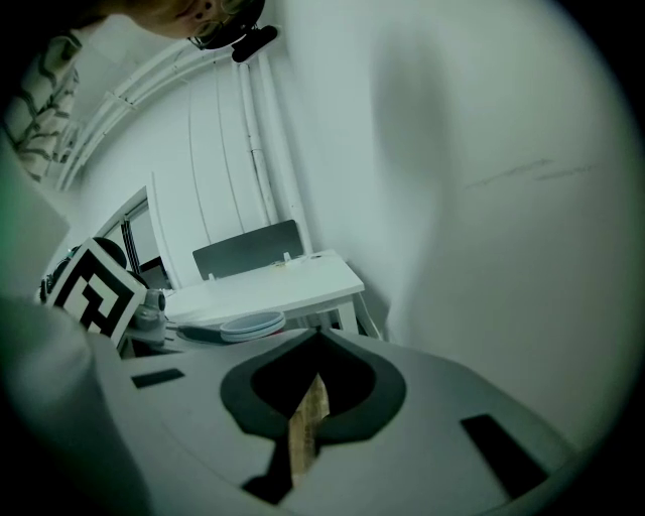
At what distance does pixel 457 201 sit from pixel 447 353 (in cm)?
34.6

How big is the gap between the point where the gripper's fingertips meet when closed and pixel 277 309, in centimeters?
36.4

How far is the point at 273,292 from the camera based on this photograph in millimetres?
535

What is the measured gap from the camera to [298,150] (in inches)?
37.25

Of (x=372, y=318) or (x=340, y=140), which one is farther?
(x=372, y=318)

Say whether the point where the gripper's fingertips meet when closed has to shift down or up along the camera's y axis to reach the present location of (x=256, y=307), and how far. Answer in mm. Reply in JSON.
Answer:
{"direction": "down", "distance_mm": 104}

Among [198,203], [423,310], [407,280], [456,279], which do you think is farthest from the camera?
[198,203]

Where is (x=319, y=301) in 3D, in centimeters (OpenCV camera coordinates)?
(-0.7, 12.9, 43.5)

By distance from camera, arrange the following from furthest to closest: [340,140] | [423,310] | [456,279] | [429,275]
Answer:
[340,140] > [423,310] > [429,275] > [456,279]

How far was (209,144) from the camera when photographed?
0.842m

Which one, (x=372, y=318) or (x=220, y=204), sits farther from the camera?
(x=220, y=204)

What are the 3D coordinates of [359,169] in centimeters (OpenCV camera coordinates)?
(13.6, -32.2, 50.9)

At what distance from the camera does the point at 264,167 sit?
90.2 cm

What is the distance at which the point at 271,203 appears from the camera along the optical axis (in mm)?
948

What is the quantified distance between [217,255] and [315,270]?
74.1cm

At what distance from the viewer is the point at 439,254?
0.267 m

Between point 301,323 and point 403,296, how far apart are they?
0.897 metres

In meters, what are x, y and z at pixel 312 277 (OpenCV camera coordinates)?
(-0.036, 0.079, 0.590)

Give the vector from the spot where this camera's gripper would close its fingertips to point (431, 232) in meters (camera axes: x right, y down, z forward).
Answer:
(0.233, -0.105, 0.168)

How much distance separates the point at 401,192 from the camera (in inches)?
13.06

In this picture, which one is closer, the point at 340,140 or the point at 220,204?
the point at 340,140

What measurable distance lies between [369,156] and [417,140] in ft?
0.703

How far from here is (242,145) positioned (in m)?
0.879

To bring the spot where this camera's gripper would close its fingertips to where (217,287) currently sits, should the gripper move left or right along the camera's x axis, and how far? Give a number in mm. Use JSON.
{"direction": "left", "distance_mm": 590}

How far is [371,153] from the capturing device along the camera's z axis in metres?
0.394

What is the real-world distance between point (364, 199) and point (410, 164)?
285 millimetres

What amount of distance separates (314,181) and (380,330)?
1019 millimetres
